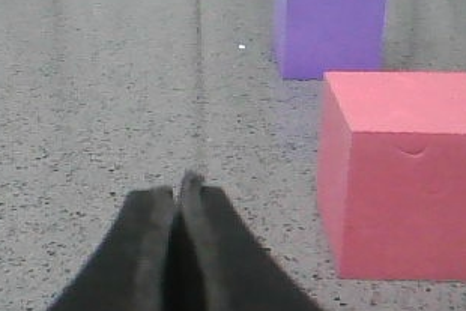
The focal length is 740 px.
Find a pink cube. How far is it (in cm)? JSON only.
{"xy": [421, 150], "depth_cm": 25.6}
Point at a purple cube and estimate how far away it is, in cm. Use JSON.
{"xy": [328, 8], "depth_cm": 45.1}
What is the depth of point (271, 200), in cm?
32.8
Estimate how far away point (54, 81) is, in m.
0.474
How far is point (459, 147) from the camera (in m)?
0.254
